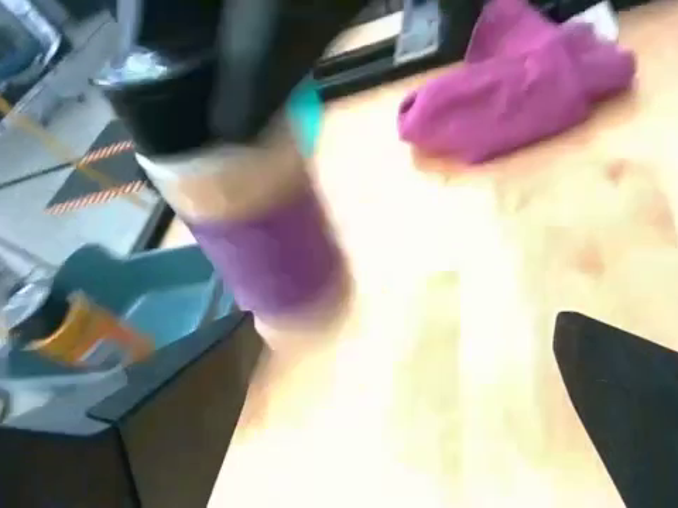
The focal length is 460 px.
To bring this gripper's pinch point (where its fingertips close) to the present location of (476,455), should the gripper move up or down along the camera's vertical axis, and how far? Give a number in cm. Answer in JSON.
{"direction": "down", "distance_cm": 9.3}

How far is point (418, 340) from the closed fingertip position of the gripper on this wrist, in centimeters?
21.2

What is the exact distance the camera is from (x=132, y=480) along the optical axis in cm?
6.1

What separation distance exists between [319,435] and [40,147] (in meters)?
4.68

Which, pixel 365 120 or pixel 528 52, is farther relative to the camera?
pixel 365 120

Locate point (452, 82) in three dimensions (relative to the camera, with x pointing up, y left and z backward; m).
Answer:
(0.147, -0.098, -0.388)

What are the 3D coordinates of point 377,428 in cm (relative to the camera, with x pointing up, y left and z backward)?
(-11.0, -2.5, -28.7)

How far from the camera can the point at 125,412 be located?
63 millimetres

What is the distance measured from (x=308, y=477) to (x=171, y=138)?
0.24m

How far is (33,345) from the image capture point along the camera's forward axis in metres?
0.35

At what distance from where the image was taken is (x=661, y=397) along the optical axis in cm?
7.0

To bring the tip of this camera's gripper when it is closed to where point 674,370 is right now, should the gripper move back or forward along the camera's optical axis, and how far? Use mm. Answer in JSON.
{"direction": "back", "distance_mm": 39}

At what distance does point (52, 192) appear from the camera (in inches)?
129.72

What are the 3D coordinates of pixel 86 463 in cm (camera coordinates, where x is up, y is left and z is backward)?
(-2.4, 2.9, -5.3)

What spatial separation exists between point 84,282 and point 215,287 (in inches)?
7.67

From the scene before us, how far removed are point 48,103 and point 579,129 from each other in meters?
5.61

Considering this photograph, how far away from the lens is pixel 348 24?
0.400ft

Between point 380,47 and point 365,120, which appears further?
point 380,47

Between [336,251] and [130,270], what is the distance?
351mm

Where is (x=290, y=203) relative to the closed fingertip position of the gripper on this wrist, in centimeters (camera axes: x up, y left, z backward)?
(3.5, 3.0, -3.1)

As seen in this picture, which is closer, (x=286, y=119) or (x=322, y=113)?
(x=286, y=119)

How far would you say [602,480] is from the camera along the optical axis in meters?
0.22

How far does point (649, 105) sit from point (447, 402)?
28.8 centimetres

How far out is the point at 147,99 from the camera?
113 mm

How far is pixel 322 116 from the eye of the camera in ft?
1.84

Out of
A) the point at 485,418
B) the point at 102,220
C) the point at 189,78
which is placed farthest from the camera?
the point at 102,220

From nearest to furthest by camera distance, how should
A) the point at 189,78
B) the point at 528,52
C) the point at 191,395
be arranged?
1. the point at 191,395
2. the point at 189,78
3. the point at 528,52
